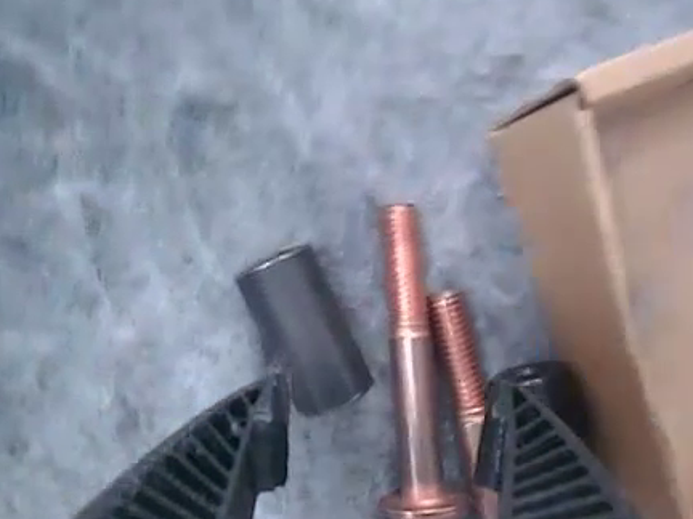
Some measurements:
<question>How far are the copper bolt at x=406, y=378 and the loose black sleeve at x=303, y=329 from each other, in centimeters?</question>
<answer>Roughly 2.8 centimeters.</answer>
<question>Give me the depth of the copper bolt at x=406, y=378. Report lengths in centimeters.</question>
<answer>Roughly 16.3 centimeters.</answer>
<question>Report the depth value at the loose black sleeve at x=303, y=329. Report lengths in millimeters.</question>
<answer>Roughly 152 millimeters.</answer>
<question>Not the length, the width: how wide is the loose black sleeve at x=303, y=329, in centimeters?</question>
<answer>Roughly 2.0 centimeters.</answer>
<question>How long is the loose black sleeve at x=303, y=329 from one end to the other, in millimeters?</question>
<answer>Roughly 35 millimeters.</answer>
